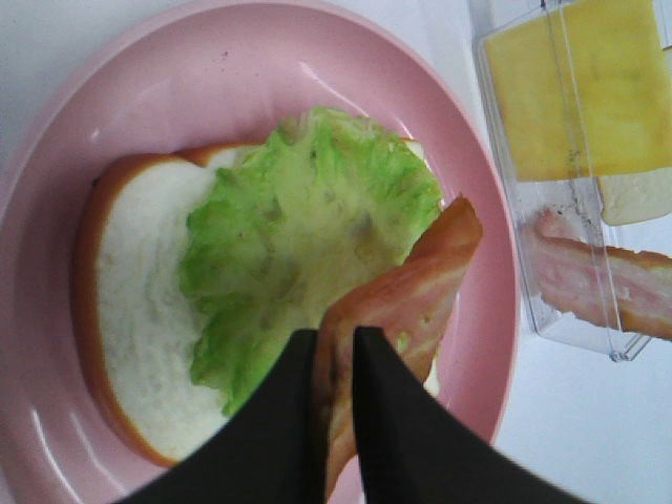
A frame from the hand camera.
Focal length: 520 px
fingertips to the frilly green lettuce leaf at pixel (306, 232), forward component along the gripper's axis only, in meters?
0.054 m.

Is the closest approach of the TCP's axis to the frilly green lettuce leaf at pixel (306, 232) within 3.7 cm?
Yep.

